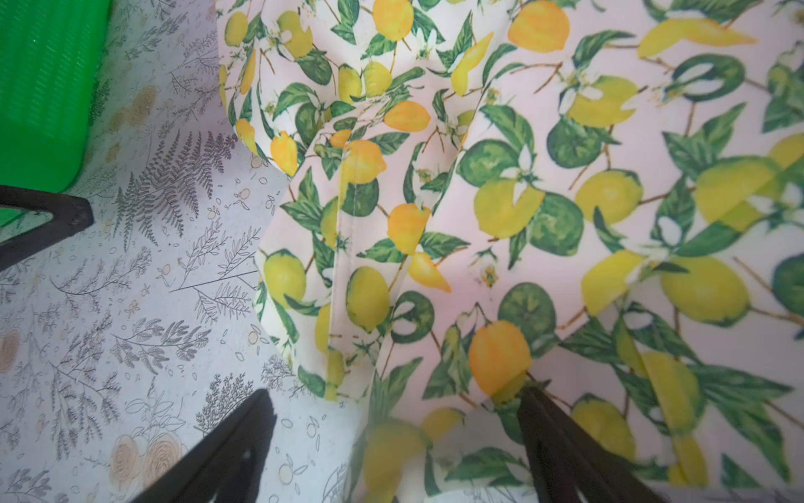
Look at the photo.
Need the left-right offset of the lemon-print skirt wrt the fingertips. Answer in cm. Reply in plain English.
4.9 cm right or so.
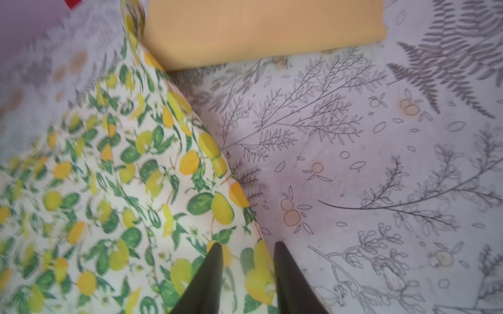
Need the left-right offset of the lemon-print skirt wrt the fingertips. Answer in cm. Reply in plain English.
13.5 cm left or so.
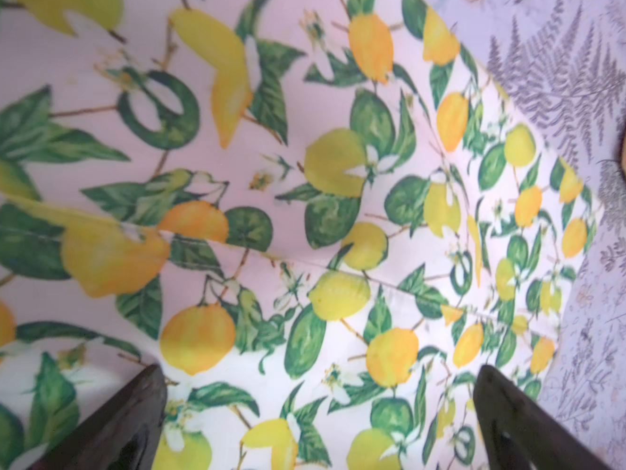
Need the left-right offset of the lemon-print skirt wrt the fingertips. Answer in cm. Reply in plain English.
3.3 cm left or so.
